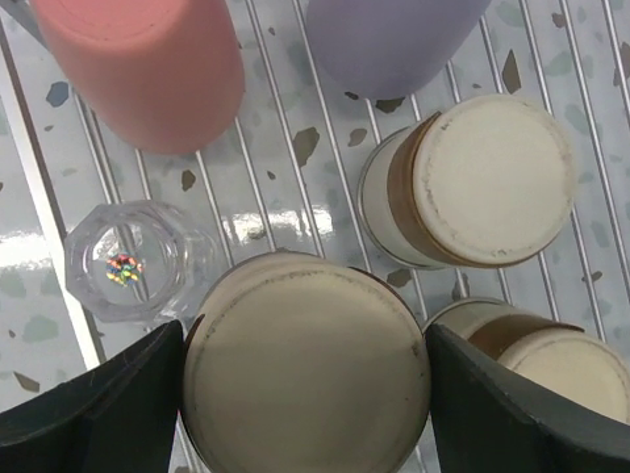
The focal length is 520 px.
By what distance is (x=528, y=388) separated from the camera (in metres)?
0.09

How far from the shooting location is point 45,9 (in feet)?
0.53

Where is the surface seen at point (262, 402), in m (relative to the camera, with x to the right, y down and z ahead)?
(-0.013, 0.040, 0.122)

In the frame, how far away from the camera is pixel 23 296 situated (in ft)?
1.00

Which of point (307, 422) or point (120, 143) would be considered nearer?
point (307, 422)

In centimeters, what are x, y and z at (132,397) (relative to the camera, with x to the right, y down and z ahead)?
(-3.5, 3.1, 9.6)

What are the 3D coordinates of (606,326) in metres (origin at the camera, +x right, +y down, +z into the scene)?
(0.191, 0.059, 0.334)

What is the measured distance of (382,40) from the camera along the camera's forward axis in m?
0.22

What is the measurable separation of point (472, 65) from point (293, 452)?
11.02 inches

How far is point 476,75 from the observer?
12.96 inches

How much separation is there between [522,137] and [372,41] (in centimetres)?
7.3

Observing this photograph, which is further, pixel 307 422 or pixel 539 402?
pixel 307 422

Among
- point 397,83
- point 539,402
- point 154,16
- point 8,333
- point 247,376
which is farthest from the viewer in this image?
point 8,333

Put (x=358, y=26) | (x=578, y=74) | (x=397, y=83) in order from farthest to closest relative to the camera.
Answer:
(x=578, y=74) → (x=397, y=83) → (x=358, y=26)

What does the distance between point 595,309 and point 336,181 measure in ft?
0.61

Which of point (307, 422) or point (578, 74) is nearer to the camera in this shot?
point (307, 422)

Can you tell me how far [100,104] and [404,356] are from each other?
155 mm

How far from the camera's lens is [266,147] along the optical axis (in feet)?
1.04

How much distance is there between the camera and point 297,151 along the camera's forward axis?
1.050 ft

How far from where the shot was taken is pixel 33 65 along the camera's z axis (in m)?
0.31

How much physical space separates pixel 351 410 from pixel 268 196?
8.21 inches

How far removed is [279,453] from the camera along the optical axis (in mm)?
122

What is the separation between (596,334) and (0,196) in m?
0.38
